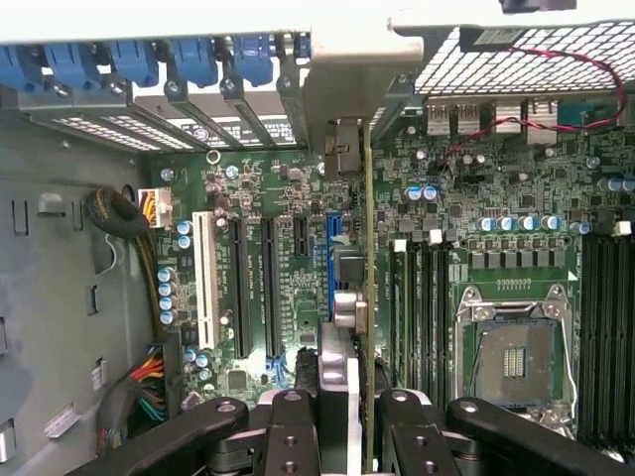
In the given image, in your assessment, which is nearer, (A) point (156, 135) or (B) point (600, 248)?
(A) point (156, 135)

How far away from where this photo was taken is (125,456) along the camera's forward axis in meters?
0.078

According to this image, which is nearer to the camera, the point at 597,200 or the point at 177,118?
the point at 177,118

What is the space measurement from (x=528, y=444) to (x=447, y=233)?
16.0 centimetres

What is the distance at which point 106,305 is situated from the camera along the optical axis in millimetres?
208

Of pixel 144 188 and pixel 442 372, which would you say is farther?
pixel 442 372

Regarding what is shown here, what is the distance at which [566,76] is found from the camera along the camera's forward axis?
18.3cm

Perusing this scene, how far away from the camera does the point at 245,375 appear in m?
0.257

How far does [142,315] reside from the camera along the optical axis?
245mm

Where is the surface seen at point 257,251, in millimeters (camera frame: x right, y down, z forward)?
(-38, 6, 252)

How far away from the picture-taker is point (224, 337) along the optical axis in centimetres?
25.5

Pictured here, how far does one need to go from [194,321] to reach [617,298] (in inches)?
10.74

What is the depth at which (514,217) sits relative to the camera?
248mm

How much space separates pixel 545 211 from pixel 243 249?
0.194 meters

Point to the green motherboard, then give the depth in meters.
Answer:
[269, 188], 0.249 meters

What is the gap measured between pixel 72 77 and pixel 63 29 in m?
0.037

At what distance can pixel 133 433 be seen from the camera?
21.3 centimetres

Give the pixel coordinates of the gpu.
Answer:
[367,228]

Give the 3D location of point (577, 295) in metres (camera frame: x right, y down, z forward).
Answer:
(0.170, 0.034, 0.251)
